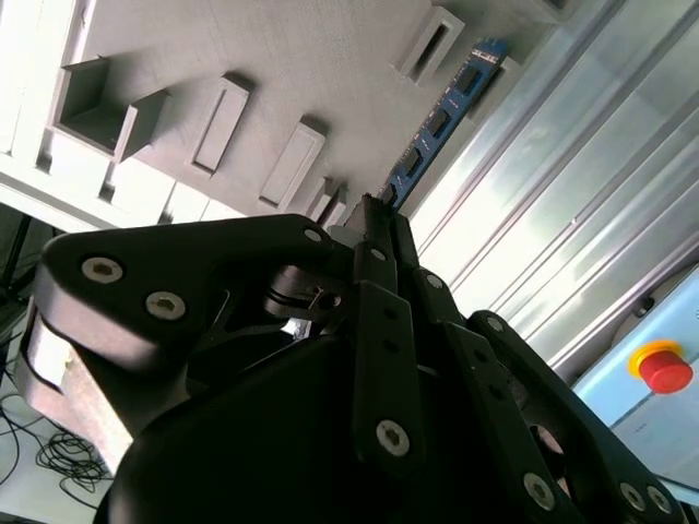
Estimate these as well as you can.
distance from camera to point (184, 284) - 0.077 m
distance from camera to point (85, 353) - 0.069 m
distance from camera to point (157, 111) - 0.243 m
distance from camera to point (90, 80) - 0.223 m
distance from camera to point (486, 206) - 0.284 m
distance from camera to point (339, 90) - 0.241 m
